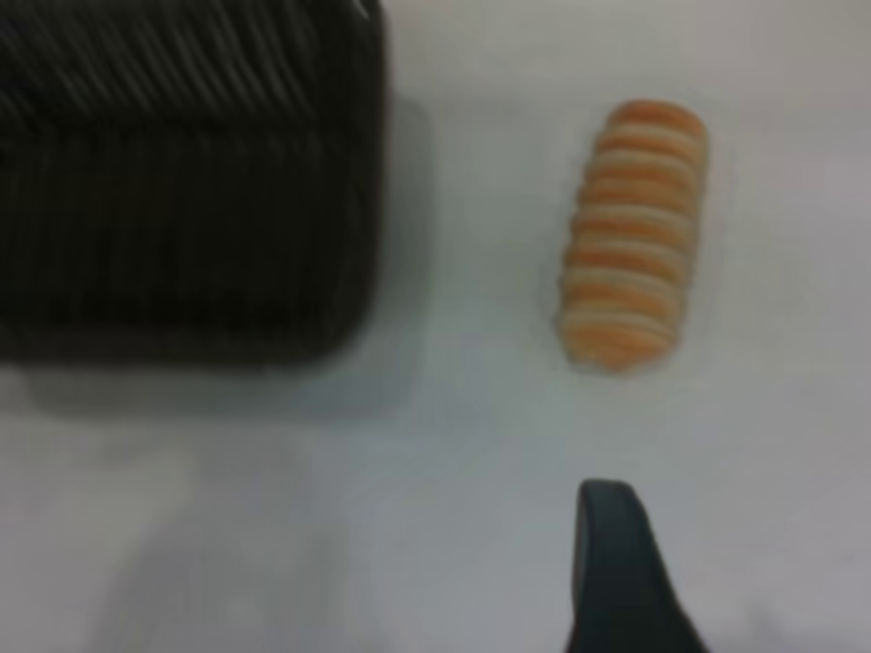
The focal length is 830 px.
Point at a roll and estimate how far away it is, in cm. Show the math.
Location: (632, 233)
Endpoints: (608, 370), (659, 101)
Size in the image = sqrt((659 - 608)^2 + (370 - 101)^2) = 274 px
Physical size ≈ 14.6 cm
Distance from the camera = focal length * physical size / size in the image = 830 * 14.6 / 274 = 44.2 cm
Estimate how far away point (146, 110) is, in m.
0.477
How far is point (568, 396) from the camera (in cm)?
42.7
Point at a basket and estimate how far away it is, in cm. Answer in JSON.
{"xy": [176, 191], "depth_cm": 50.3}
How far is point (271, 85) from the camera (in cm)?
44.3
